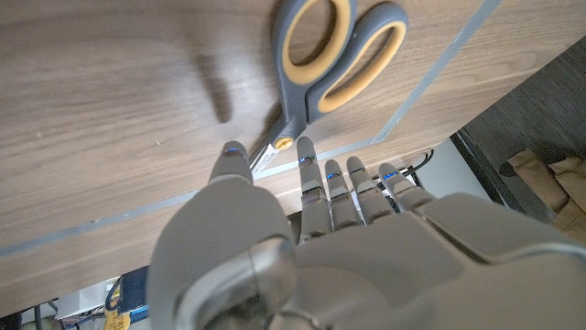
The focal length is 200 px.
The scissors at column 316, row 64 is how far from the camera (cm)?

12.1 centimeters, roughly.

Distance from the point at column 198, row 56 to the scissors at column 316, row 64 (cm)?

About 6.5 centimeters.

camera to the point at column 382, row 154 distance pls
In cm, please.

Close to 34.8 centimeters.

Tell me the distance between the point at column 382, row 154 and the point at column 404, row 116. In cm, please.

It's about 10.3 centimeters.

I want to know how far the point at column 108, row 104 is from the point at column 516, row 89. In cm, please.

Approximately 174.3 centimeters.

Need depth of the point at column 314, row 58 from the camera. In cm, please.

Depth: 12.7 centimeters.

